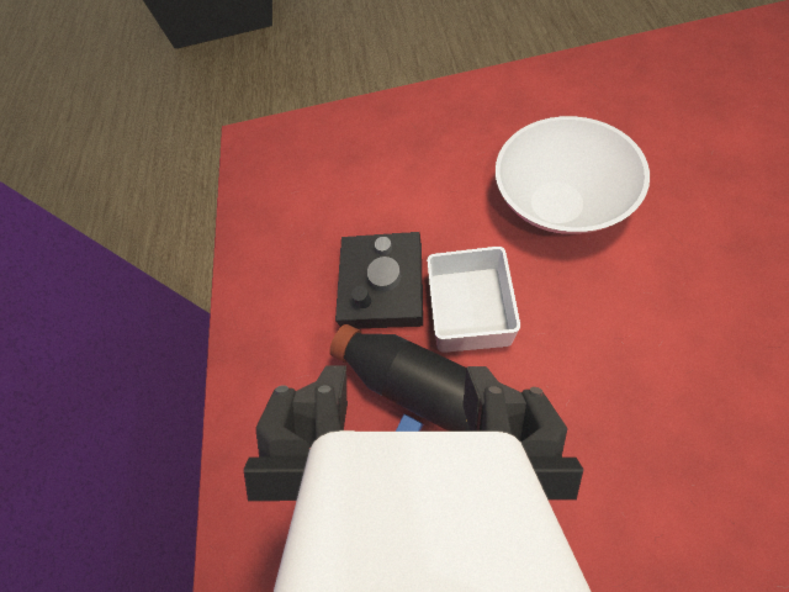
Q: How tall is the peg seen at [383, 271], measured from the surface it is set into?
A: Approx. 0.5 in
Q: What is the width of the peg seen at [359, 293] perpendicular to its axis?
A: Approx. 0.5 in
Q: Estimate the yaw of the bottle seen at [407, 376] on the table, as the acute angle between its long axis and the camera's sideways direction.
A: Approx. 28 deg
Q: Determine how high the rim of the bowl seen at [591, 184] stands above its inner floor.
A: Approx. 1.8 in
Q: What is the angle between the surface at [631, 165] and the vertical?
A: Approx. 27 deg
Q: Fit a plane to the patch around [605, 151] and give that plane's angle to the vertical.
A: Approx. 34 deg
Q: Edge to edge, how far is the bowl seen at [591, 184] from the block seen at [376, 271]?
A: Approx. 3.1 in
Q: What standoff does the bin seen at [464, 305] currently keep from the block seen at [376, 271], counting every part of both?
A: Approx. 0.3 in
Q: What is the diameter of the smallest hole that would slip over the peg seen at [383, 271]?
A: Approx. 1.1 in
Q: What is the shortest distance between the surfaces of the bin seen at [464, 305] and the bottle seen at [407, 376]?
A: Approx. 0.4 in
